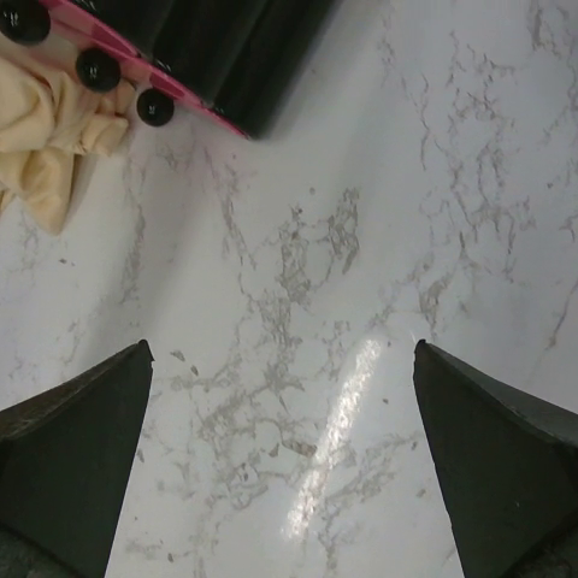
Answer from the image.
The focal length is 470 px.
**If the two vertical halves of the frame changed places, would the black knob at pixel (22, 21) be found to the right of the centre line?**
Yes

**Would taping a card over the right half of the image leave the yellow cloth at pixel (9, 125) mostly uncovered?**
Yes

